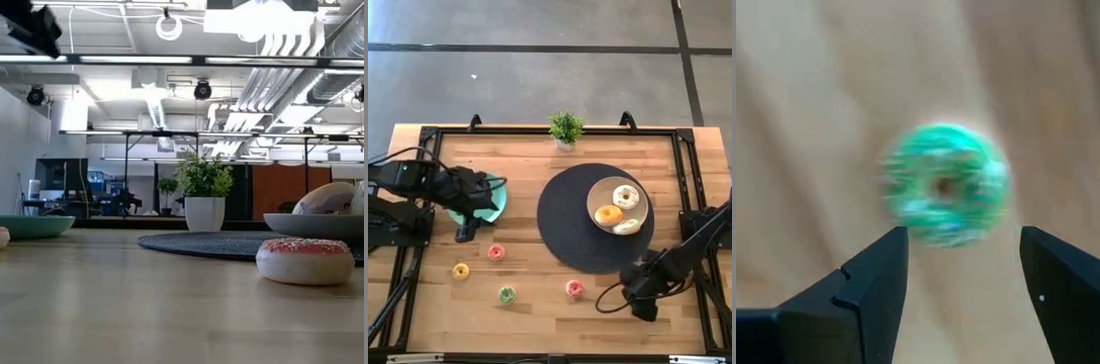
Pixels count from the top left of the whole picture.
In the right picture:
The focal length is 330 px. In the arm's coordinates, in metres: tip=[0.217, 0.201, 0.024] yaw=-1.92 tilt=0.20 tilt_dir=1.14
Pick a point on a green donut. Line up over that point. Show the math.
Green donut: at (945, 197)
Spot straight below the gripper: (978, 200)
Gap right in the picture ≈ -0.012 m
Gap up in the picture ≈ 0.005 m
Picture right, in the arm's axes = (cos(yaw), sin(yaw)) = (cos(-1.92), sin(-1.92)) = (-0.342, -0.940)
Picture up, in the arm's axes = (-sin(yaw), cos(yaw)) = (0.940, -0.342)
Move = gap right × picture right + gap up × picture up = -0.012 × (-0.342, -0.940) + 0.005 × (0.940, -0.342) = (0.009, 0.010) m
Target = tip + move = (0.217, 0.201) + (0.009, 0.010) = (0.226, 0.211) m
Length of the move = √(0.009² + 0.010²) = 0.013 m
Already lined up (within 0.02 m)? 0.013 < 0.02, so yes
